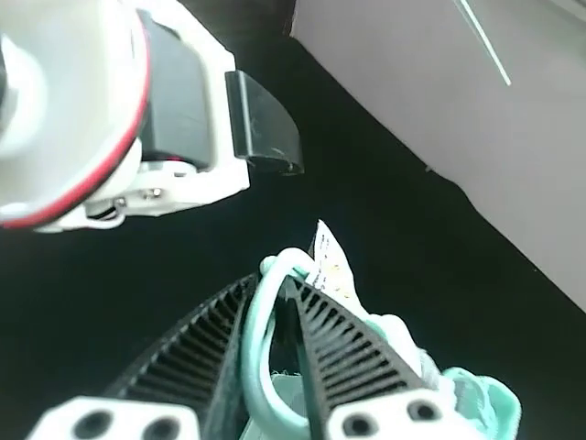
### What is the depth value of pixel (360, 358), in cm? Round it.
Roughly 9 cm

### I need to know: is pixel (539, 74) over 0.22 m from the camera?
Yep

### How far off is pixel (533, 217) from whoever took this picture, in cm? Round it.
Roughly 51 cm

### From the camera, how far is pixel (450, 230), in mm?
Roughly 540 mm

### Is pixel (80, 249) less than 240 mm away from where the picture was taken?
Nope

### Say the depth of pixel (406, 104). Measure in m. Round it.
Roughly 0.60 m

